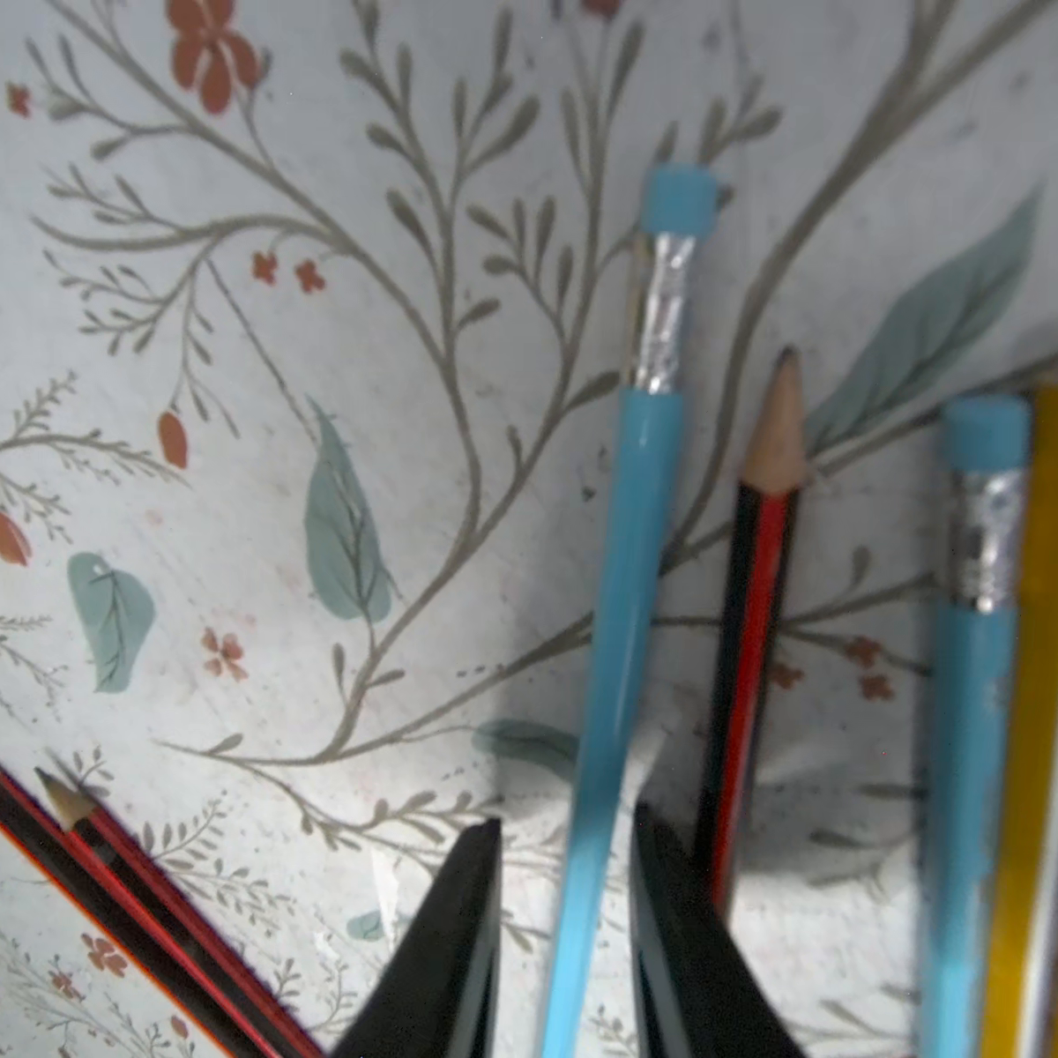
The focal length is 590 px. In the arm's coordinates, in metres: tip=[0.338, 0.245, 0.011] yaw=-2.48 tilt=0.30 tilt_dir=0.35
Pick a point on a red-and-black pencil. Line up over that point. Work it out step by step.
Red-and-black pencil: at (777, 465)
Spot straight below the gripper: (576, 856)
Error right in the picture: about 0.024 m
Error up in the picture: about 0.063 m
Picture right, in the arm's axes = (cos(yaw), sin(yaw)) = (cos(-2.48), sin(-2.48)) = (-0.789, -0.614)
Picture up, in the arm's axes = (-sin(yaw), cos(yaw)) = (0.614, -0.789)
Move = error right * picture right + error up * picture up = 0.024 * (-0.789, -0.614) + 0.063 * (0.614, -0.789) = (0.020, -0.064) m
New position = tip + move = (0.338, 0.245) + (0.020, -0.064) = (0.358, 0.181) m
Length of the move = sqrt(0.020^2 + (-0.064)^2) = 0.067 m
Lined up before moving (within 0.02 m)? 0.067 >= 0.02, so no
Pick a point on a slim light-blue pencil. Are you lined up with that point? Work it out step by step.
Slim light-blue pencil: at (988, 424)
Spot straight below the gripper: (576, 856)
Error right in the picture: about 0.042 m
Error up in the picture: about 0.069 m
Picture right, in the arm's axes = (cos(yaw), sin(yaw)) = (cos(-2.48), sin(-2.48)) = (-0.789, -0.614)
Picture up, in the arm's axes = (-sin(yaw), cos(yaw)) = (0.614, -0.789)
Move = error right * picture right + error up * picture up = 0.042 * (-0.789, -0.614) + 0.069 * (0.614, -0.789) = (0.009, -0.080) m
New position = tip + move = (0.338, 0.245) + (0.009, -0.080) = (0.347, 0.165) m
Length of the move = sqrt(0.009^2 + (-0.080)^2) = 0.081 m
Lined up (within 0.02 m)? 0.081 >= 0.02, so no
